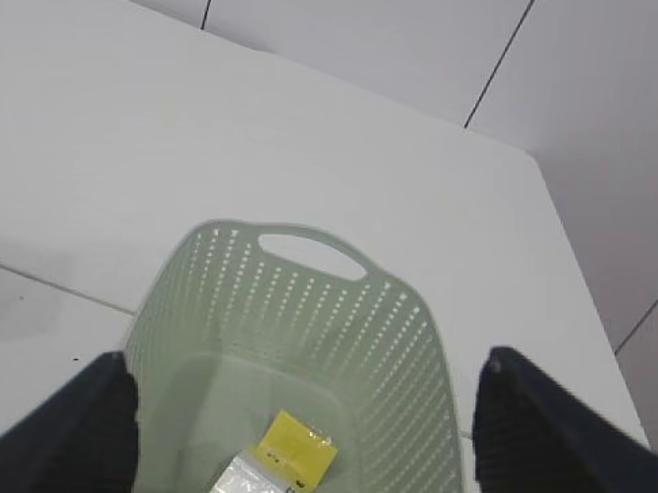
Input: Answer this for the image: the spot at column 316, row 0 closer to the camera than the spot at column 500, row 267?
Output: No.
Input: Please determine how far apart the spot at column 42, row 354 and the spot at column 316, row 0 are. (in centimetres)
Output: About 64 centimeters.
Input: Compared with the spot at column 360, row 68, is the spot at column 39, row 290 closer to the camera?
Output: Yes.
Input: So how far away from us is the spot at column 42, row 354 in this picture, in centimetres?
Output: About 38 centimeters.
